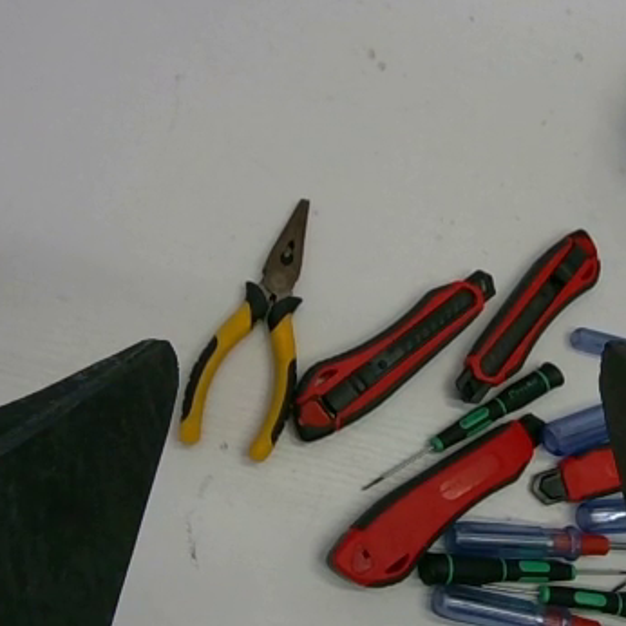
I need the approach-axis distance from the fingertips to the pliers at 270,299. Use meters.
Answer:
Approx. 0.167 meters.
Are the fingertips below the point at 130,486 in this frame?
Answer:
No.
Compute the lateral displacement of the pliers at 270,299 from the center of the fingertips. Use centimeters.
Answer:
7.7 centimeters to the left.
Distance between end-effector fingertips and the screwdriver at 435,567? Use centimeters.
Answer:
Approx. 27.4 centimeters.
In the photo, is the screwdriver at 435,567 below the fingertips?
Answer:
Yes.
